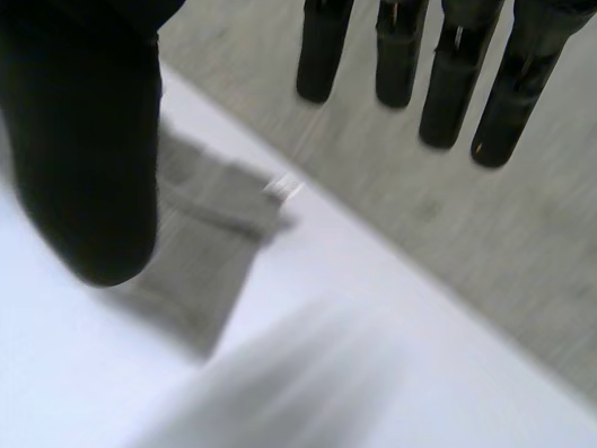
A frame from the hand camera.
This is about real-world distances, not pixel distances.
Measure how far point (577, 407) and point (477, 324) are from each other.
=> 14.3 cm.
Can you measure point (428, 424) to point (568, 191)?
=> 30.1 cm.
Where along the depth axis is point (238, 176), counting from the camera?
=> 57.8 cm.
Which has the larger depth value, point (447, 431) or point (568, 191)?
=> Point (568, 191).
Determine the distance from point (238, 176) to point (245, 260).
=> 14.7 cm.
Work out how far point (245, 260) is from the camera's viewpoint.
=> 47.2 cm.
